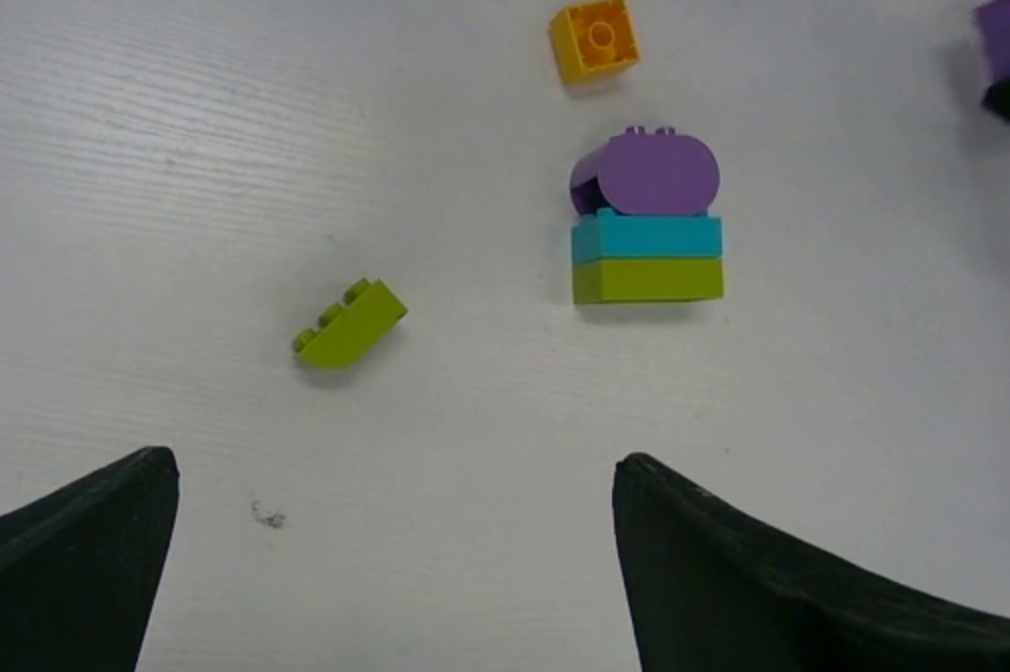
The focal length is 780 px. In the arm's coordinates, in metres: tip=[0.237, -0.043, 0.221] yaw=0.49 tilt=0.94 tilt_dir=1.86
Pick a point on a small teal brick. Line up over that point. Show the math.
Small teal brick: pixel (607, 235)
Going straight down, the gripper lands at: (286, 427)
Gap right in the picture ≈ 0.139 m
Gap up in the picture ≈ 0.088 m
Picture right, in the arm's axes = (cos(yaw), sin(yaw)) = (cos(0.49), sin(0.49)) = (0.882, 0.471)
Picture up, in the arm's axes = (-sin(yaw), cos(yaw)) = (-0.471, 0.882)
Move = gap right × picture right + gap up × picture up = 0.139 × (0.882, 0.471) + 0.088 × (-0.471, 0.882) = (0.081, 0.143) m
New position = tip + move = (0.237, -0.043) + (0.081, 0.143) = (0.318, 0.100) m
Length of the move = √(0.081² + 0.143²) = 0.164 m
Already lined up (within 0.02 m)? 0.164 ≥ 0.02, so no
